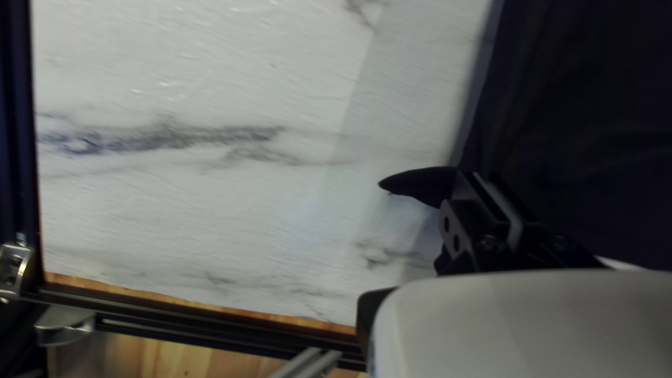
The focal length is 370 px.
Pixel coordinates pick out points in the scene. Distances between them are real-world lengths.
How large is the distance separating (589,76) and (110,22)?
27.2 cm

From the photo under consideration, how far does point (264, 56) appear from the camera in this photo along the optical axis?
20.4 cm

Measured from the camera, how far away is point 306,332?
0.31 meters

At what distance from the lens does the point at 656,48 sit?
8.34 inches

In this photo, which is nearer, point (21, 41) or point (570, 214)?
point (21, 41)

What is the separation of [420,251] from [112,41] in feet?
0.77

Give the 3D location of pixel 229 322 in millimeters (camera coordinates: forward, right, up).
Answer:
(295, -77, -105)

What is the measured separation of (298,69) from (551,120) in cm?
16.1

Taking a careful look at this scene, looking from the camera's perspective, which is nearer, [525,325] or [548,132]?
[525,325]

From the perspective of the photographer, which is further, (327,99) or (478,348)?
(327,99)

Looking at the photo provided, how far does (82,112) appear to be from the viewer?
0.698ft

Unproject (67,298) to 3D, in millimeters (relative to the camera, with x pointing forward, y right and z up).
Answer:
(270, -189, -79)

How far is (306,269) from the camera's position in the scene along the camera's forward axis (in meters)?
0.27

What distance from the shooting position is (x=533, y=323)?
0.225ft

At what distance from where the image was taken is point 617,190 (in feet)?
0.81

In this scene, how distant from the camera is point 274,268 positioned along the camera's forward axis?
0.891 feet

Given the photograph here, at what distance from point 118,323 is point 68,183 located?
4.50 inches

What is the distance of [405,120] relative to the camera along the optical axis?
8.83 inches

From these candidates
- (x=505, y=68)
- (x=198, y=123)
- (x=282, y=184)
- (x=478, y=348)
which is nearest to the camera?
(x=478, y=348)

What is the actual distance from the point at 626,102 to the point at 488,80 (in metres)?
0.10

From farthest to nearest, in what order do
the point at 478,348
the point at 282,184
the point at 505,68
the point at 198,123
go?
the point at 282,184
the point at 198,123
the point at 505,68
the point at 478,348

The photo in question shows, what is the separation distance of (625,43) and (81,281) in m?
0.39

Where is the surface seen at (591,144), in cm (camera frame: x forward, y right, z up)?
(23.7, 17.1, 3.0)
